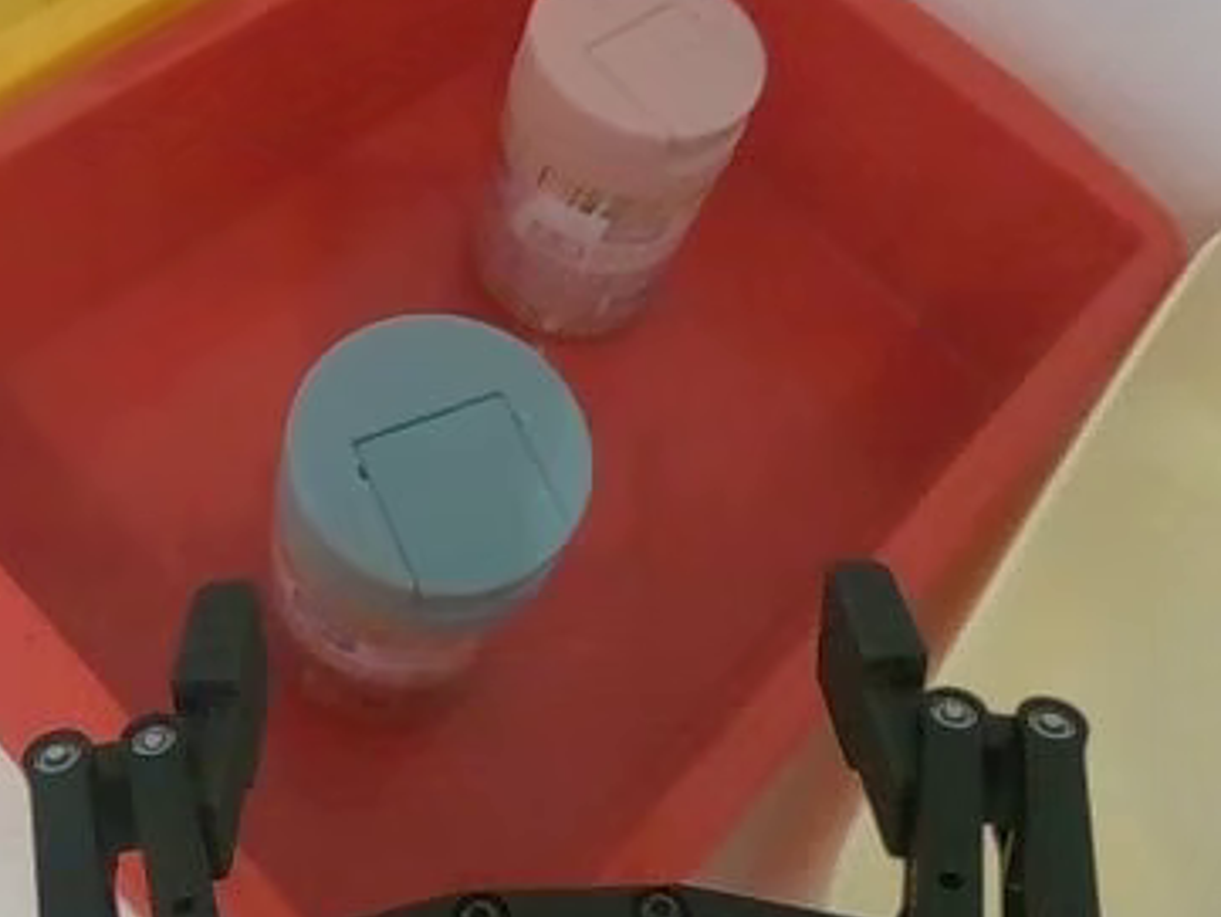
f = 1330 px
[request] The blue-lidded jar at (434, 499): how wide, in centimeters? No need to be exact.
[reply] About 5 centimeters across.
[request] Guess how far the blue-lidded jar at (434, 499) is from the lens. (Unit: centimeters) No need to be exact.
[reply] Its depth is about 20 centimeters.
